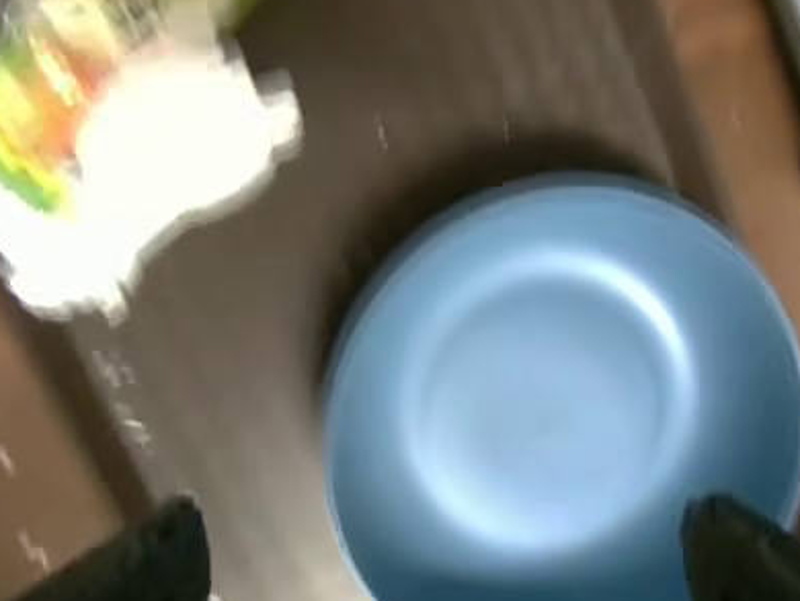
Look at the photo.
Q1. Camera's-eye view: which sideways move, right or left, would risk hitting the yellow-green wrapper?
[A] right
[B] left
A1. [B] left

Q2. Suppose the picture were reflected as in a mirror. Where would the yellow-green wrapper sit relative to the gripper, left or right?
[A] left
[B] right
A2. [B] right

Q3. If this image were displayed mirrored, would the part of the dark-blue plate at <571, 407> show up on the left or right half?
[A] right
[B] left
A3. [B] left

